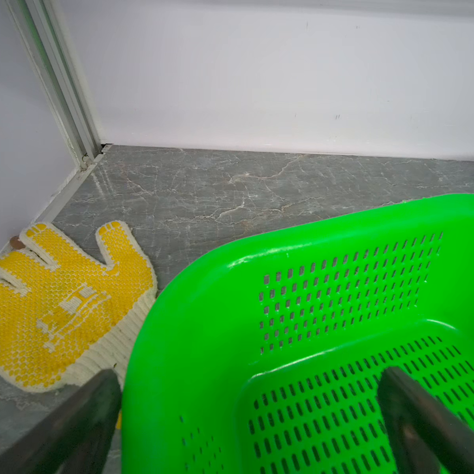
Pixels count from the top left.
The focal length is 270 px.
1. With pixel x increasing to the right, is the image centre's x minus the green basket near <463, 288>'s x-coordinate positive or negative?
negative
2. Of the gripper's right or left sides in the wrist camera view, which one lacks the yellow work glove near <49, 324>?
right
